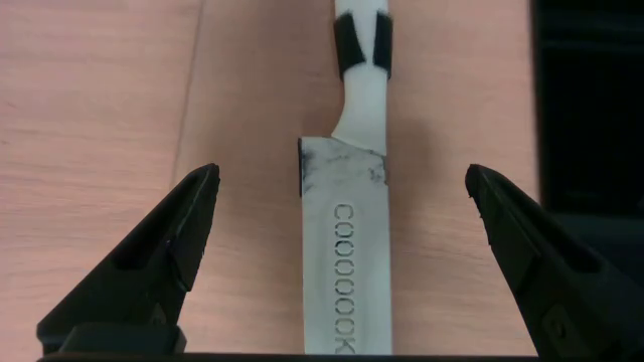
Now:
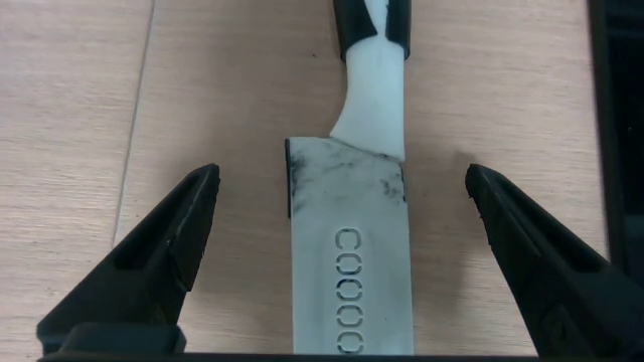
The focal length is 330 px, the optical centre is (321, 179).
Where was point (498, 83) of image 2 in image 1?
[460, 96]
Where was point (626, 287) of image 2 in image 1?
on the gripper
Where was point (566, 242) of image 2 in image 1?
on the gripper
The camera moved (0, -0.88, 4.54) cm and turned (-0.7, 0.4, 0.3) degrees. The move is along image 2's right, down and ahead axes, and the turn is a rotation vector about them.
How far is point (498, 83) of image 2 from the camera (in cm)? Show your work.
Same point in image 1: (460, 96)
Lens distortion: small
Without the rotation = (460, 96) rotated by (0.7, -0.4, -0.3) degrees = (457, 91)
Disparity in x = 457 - 498 = -41 px
Pixels from centre = 457 - 321 = 136 px
Depth = (focal length · move right - pixels from centre · move ahead) / disparity = (330 · 0 - 136 · 4.54) / (-41) = (0 - 617.44) / (-41) = -617.44 / (-41) = 15.1 cm
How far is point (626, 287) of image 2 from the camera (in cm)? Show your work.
Same point in image 1: it moves with the camera, so can't triangulate
Depth by eye ≈ 7.6 cm
